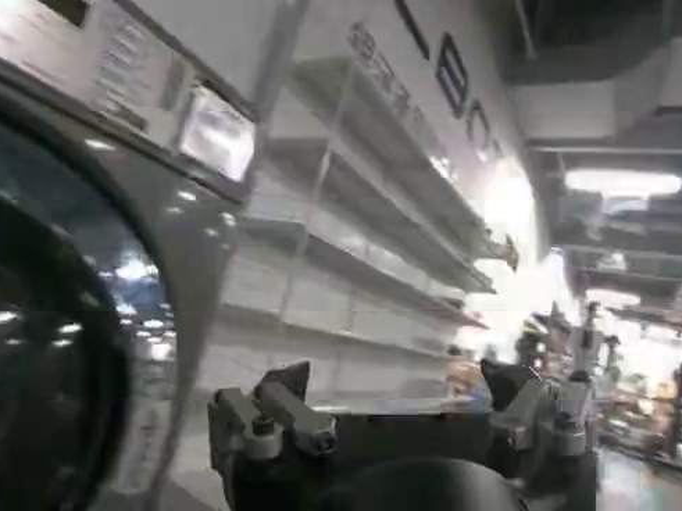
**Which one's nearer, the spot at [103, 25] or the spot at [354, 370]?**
the spot at [103, 25]

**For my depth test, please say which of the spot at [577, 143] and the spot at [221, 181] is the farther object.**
the spot at [577, 143]

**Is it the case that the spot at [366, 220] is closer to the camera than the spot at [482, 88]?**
yes

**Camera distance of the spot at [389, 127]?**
approx. 205 cm

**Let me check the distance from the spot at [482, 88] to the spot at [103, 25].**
approx. 400 cm

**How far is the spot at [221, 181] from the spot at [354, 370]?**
approx. 211 cm

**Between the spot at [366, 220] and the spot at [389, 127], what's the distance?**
approx. 63 cm

